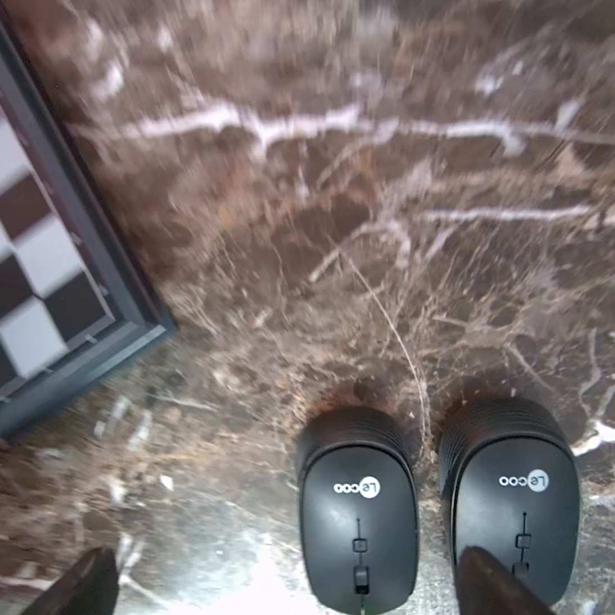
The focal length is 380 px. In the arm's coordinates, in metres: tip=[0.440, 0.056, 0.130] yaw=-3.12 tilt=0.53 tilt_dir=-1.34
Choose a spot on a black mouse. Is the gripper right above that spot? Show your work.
Black mouse: pixel (357, 490)
Going straight down, the gripper lands at: (306, 470)
Offset right in the image ~ 0.025 m
Offset up in the image ~ -0.008 m
Image right, in the arm's axes = (cos(yaw), sin(yaw)) = (cos(-3.12), sin(-3.12)) = (-1.000, -0.022)
Image up, in the arm's axes = (-sin(yaw), cos(yaw)) = (0.022, -1.000)
Move = offset right * image right + offset up * image up = 0.025 * (-1.000, -0.022) + (-0.008) * (0.022, -1.000) = (-0.025, 0.007) m
Target = tip + move = (0.440, 0.056) + (-0.025, 0.007) = (0.415, 0.063) m
Length of the move = sqrt((-0.025)**2 + 0.007**2) = 0.026 m
Lined up (within 0.02 m)? 0.026 >= 0.02, so no
